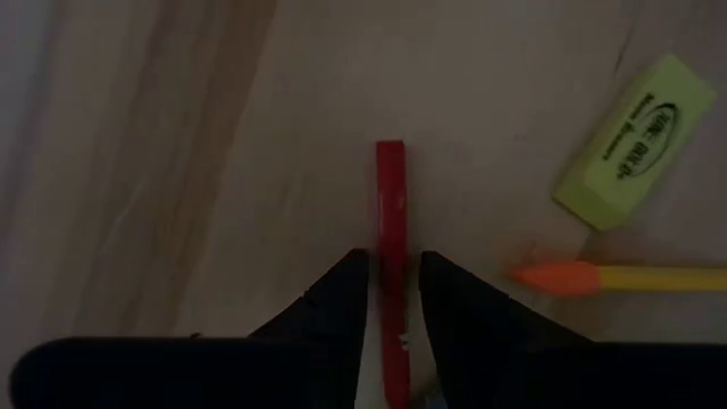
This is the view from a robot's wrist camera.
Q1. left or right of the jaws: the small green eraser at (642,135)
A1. Hmm, right.

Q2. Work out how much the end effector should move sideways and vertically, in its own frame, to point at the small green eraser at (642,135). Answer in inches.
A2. Go 2.7 inches to the right and 1.5 inches up.

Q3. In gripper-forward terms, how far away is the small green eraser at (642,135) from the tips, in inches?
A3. 0.3 inches.

